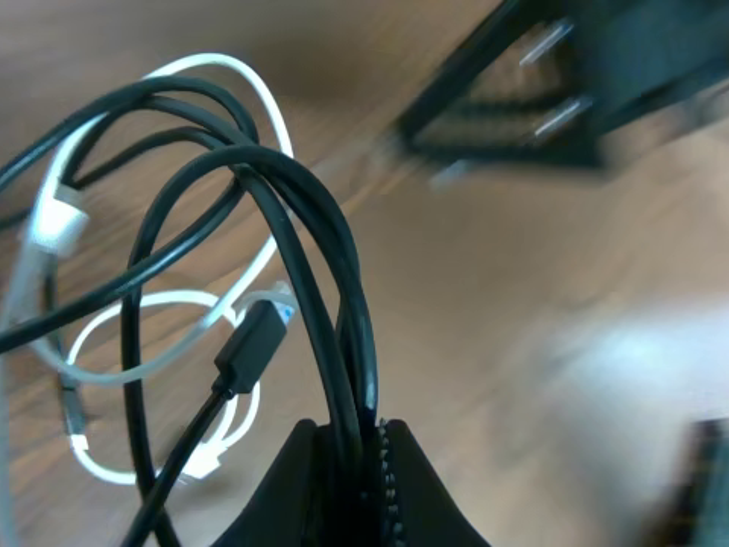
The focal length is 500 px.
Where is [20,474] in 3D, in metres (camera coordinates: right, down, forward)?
(-0.167, 0.097, 0.232)

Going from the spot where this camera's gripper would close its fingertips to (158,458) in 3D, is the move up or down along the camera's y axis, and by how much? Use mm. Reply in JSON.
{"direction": "down", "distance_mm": 66}

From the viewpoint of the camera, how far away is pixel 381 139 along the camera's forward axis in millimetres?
426

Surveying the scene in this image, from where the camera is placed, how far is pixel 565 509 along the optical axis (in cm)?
38.9

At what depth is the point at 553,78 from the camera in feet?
0.497

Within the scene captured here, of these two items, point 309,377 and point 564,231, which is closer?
point 309,377

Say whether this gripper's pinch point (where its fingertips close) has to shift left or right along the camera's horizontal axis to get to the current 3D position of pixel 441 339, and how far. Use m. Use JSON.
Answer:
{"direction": "right", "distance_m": 0.062}

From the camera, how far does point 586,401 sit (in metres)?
0.441

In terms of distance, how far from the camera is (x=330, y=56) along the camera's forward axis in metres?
0.430

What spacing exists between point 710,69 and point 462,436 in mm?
277

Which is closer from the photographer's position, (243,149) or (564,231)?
(243,149)

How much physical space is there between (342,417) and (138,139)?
0.286 m

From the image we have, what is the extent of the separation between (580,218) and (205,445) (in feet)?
1.439

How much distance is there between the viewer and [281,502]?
0.064 meters

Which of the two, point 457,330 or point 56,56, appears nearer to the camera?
point 56,56

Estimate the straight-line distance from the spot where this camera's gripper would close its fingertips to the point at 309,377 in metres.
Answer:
0.231

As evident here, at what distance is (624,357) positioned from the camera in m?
0.489

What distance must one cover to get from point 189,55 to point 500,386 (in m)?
0.349

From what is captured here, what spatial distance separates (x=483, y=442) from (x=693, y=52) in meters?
0.290

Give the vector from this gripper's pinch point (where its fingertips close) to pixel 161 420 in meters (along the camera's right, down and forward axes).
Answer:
(-0.109, 0.047, 0.174)

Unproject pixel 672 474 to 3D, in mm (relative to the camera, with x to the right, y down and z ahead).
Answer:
(288, 189, 465)

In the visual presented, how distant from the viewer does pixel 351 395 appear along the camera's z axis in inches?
3.57

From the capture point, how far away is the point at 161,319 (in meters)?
0.288

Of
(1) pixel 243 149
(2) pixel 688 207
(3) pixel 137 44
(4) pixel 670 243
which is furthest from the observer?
(2) pixel 688 207

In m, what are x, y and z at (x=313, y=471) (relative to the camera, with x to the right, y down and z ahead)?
(-0.008, 0.031, 0.076)

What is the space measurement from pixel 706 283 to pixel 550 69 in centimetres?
59.7

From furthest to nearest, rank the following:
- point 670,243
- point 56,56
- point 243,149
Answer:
point 670,243
point 56,56
point 243,149
